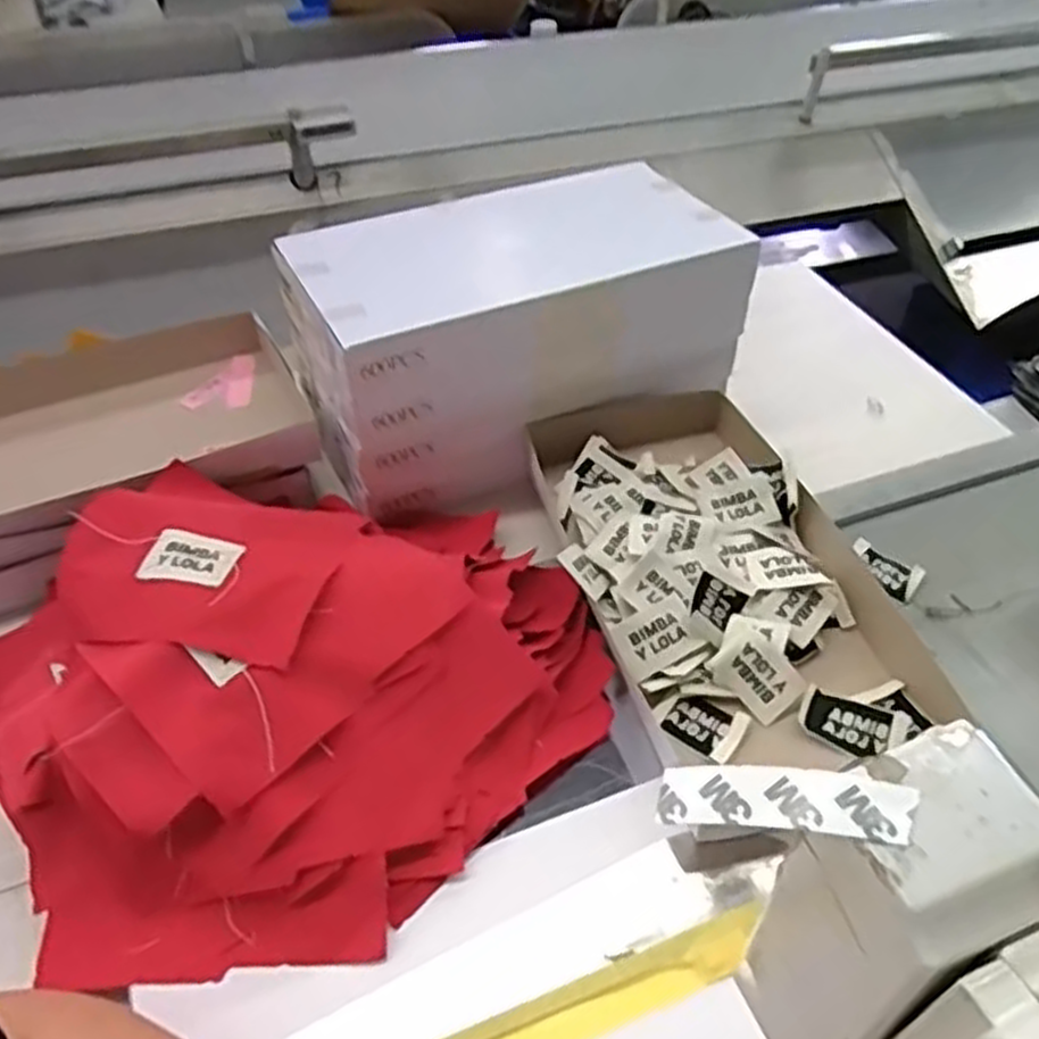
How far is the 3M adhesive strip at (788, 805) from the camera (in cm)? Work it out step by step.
Endpoints: (660, 788), (916, 810)
True span ≈ 6.1 cm
Apparent span = √((916 - 660)² + (810 - 788)²) = 257 px
Focal length ≈ 890 px
Distance from the camera = focal length × true span / apparent span = 890 × 6.1 / 257 = 21.1 cm
